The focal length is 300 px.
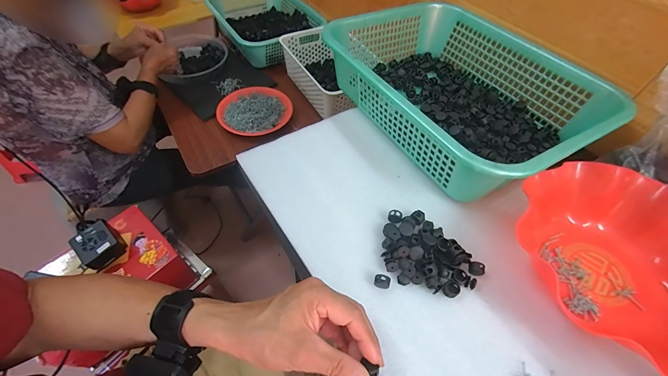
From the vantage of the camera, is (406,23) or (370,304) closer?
(370,304)

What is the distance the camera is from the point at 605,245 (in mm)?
377

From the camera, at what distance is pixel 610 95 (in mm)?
428

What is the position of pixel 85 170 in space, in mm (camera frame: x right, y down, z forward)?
(-617, -42, 731)

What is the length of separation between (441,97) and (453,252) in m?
0.301

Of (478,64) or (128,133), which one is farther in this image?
(128,133)

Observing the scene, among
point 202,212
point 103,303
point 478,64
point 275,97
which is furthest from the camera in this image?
point 202,212

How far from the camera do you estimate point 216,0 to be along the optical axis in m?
1.086

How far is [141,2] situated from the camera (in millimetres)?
1049

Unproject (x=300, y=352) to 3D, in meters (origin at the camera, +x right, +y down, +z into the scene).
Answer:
(-0.027, 0.133, 0.242)

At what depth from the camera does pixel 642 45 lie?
0.407 m

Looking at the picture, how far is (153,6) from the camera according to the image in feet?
3.612

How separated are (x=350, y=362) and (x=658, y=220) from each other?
0.397 m

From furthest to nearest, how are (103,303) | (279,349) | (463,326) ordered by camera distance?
(463,326) → (103,303) → (279,349)

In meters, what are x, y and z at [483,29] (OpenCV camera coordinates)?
(0.270, -0.288, 0.558)

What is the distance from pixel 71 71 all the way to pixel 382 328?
0.724 meters

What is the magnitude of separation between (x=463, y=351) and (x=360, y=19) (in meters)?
0.514

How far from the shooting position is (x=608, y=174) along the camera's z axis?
1.249 ft

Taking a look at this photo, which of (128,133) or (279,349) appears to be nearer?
(279,349)

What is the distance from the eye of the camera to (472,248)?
0.371 meters

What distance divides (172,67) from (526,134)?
2.764ft

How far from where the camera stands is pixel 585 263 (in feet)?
1.210

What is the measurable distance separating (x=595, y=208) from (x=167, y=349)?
50.4 centimetres
